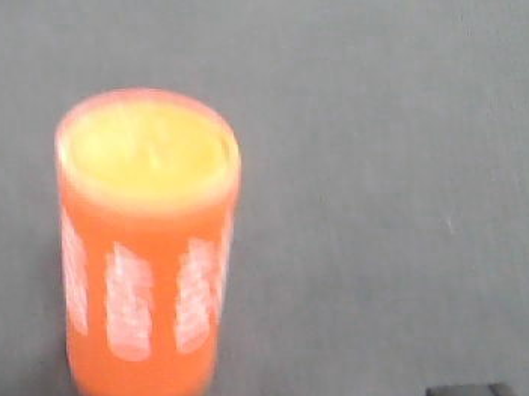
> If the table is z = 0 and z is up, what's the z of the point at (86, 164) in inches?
3.1
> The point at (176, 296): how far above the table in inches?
2.0
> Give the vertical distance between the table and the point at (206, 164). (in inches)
3.2
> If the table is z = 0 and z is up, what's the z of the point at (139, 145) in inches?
3.2
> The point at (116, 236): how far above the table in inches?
2.8
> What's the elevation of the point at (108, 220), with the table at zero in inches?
2.9
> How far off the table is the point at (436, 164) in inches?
0.0
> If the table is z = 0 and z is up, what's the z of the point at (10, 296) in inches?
0.0
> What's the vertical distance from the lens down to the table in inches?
7.0
